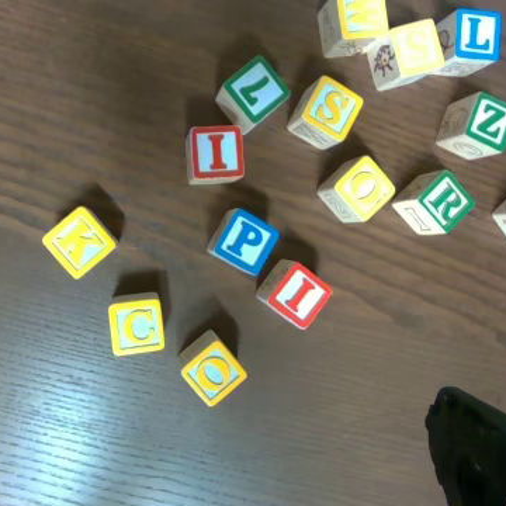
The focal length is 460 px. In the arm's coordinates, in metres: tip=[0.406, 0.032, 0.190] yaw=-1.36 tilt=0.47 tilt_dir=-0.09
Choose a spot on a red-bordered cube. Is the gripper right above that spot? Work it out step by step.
Red-bordered cube: at (215, 153)
Where the gripper would land: (156, 310)
Gap right in the picture ≈ 0.032 m
Gap up in the picture ≈ 0.089 m
Picture right, in the arm's axes = (cos(yaw), sin(yaw)) = (cos(-1.36), sin(-1.36)) = (0.209, -0.978)
Picture up, in the arm's axes = (-sin(yaw), cos(yaw)) = (0.978, 0.209)
Move = gap right × picture right + gap up × picture up = 0.032 × (0.209, -0.978) + 0.089 × (0.978, 0.209) = (0.094, -0.013) m
Target = tip + move = (0.406, 0.032) + (0.094, -0.013) = (0.500, 0.019) m
Distance to move = √(0.094² + (-0.013)²) = 0.095 m
Lined up (within 0.02 m)? 0.095 ≥ 0.02, so no
